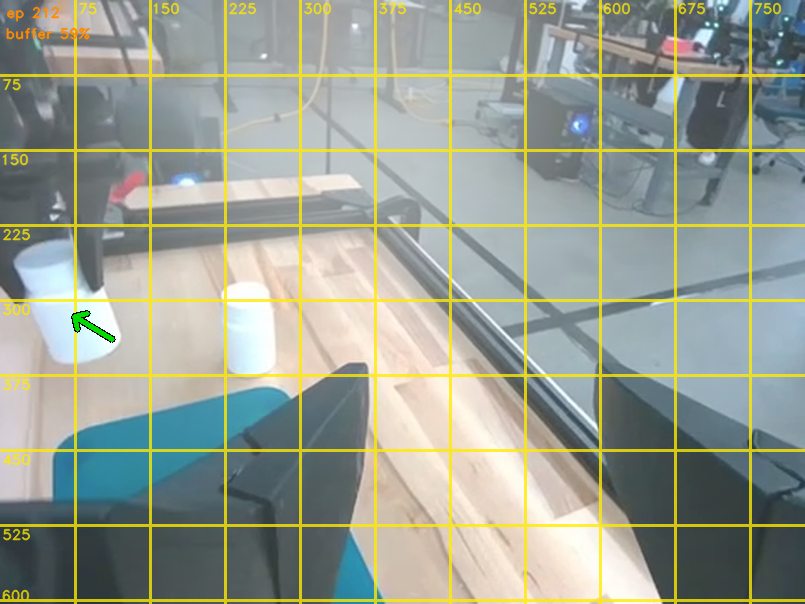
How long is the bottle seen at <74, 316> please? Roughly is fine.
About 78 millimeters
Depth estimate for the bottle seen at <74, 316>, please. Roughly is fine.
About 327 millimeters
